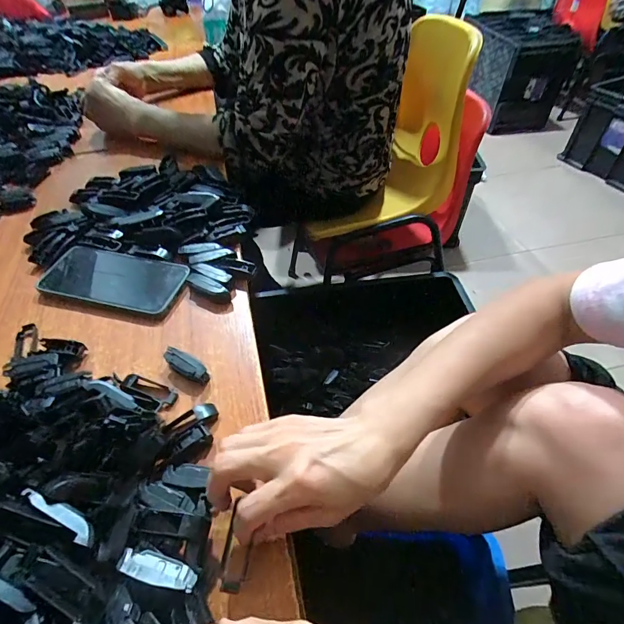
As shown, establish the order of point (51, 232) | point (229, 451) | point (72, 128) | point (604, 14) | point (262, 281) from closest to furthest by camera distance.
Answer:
point (229, 451) → point (51, 232) → point (72, 128) → point (262, 281) → point (604, 14)

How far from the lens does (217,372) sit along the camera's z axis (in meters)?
0.358

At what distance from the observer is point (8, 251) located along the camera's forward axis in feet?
1.571

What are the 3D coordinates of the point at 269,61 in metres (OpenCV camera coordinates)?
(-0.061, -0.363, 0.537)

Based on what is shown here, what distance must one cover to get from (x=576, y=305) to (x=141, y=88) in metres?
0.887

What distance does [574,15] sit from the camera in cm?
180.6

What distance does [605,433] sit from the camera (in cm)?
25.2

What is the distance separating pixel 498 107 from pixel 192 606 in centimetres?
230.0

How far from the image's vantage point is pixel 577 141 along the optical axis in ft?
5.453

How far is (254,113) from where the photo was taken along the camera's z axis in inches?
22.22

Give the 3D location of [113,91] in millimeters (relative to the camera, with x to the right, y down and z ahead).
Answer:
(-335, -372, 627)

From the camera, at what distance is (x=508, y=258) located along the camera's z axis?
1.309 m

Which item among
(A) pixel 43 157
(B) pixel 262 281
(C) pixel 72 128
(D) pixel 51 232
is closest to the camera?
(D) pixel 51 232

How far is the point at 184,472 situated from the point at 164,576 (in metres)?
0.075

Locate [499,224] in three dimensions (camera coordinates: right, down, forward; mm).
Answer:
(676, -315, 1340)

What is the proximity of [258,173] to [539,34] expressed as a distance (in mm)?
2097

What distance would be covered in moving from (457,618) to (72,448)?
0.604 meters

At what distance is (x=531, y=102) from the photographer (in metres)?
1.952

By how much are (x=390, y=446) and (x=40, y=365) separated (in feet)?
1.071

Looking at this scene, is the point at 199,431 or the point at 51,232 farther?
the point at 51,232

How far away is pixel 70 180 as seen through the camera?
579 mm

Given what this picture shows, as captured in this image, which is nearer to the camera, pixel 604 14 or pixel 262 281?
pixel 262 281

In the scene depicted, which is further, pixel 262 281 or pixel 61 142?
pixel 262 281
